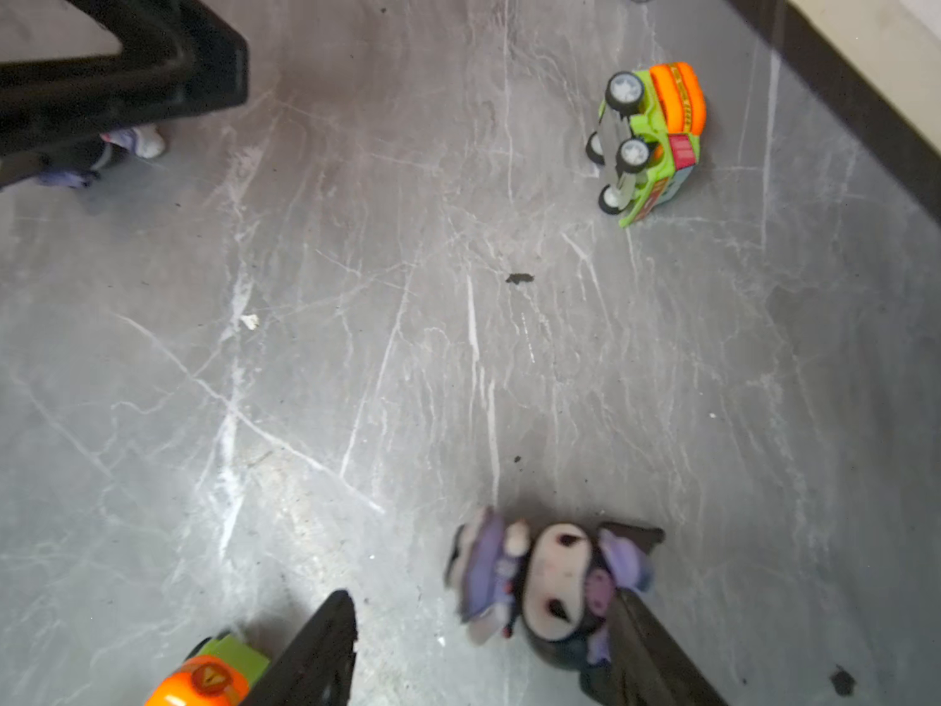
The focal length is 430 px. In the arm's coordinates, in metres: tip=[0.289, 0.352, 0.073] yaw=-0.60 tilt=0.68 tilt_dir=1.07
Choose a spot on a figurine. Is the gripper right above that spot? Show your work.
Figurine: at (551, 581)
Going straight down, the gripper lands at: (483, 575)
Offset right in the picture ≈ 0.020 m
Offset up in the picture ≈ -0.001 m
Picture right, in the arm's axes = (cos(yaw), sin(yaw)) = (cos(-0.60), sin(-0.60)) = (0.825, -0.565)
Picture up, in the arm's axes = (-sin(yaw), cos(yaw)) = (0.565, 0.825)
Move = offset right · picture right + offset up · picture up = 0.020 · (0.825, -0.565) + (-0.001) · (0.565, 0.825) = (0.016, -0.012) m
New position = tip + move = (0.289, 0.352) + (0.016, -0.012) = (0.305, 0.340) m
Distance to move = √(0.016² + (-0.012)²) = 0.02000 m
Lined up (within 0.02 m)? 0.02000 ≥ 0.02, so no
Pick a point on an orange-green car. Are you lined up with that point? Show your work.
Orange-green car: at (652, 106)
Going straight down, the gripper lands at: (483, 575)
Offset right in the picture ≈ 0.062 m
Offset up in the picture ≈ 0.145 m
Picture right, in the arm's axes = (cos(yaw), sin(yaw)) = (cos(-0.60), sin(-0.60)) = (0.825, -0.565)
Picture up, in the arm's axes = (-sin(yaw), cos(yaw)) = (0.565, 0.825)
Move = offset right · picture right + offset up · picture up = 0.062 · (0.825, -0.565) + 0.145 · (0.565, 0.825) = (0.133, 0.085) m
New position = tip + move = (0.289, 0.352) + (0.133, 0.085) = (0.422, 0.437) m
Distance to move = √(0.133² + 0.085²) = 0.158 m
Lined up (within 0.02 m)? 0.158 ≥ 0.02, so no
